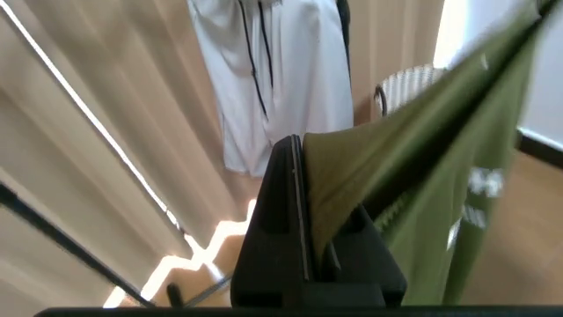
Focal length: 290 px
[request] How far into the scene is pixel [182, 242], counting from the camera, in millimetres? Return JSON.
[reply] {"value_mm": 1182}
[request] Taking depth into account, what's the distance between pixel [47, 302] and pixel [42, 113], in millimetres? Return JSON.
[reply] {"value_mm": 706}
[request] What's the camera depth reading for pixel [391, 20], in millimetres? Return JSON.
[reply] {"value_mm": 1061}
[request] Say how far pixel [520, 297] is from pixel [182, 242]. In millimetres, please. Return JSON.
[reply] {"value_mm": 1178}
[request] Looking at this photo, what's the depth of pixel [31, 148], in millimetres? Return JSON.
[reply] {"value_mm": 755}
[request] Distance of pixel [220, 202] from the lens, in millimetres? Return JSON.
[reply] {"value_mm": 1181}
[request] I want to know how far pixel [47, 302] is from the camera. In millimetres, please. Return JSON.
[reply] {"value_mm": 1006}
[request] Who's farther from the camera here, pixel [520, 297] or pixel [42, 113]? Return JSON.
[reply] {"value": "pixel [520, 297]"}
